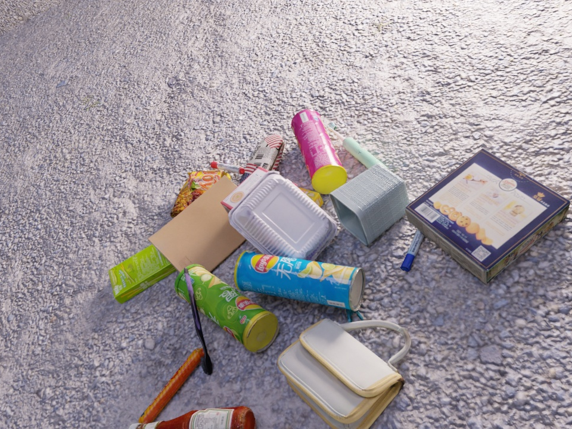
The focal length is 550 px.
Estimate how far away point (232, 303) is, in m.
0.923
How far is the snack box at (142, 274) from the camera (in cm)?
112.7
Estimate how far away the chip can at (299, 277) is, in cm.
90.6
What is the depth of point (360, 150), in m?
1.115
